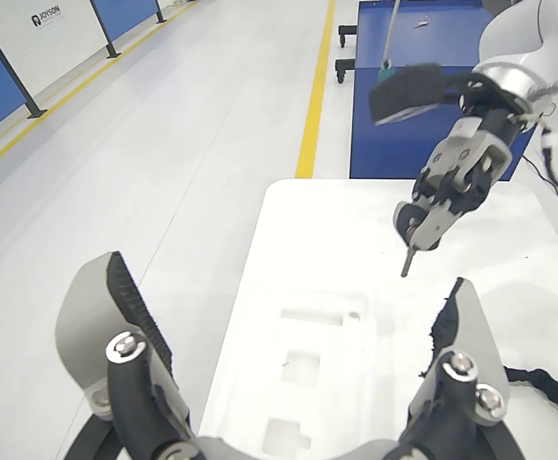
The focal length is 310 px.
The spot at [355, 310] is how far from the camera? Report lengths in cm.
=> 45.8 centimetres
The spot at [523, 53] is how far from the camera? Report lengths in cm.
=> 28.8 centimetres
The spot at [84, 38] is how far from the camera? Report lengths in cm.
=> 336.8 centimetres
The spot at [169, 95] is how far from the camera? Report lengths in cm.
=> 278.5 centimetres
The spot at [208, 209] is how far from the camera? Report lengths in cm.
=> 167.5 centimetres
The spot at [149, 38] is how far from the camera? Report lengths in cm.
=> 412.1 centimetres
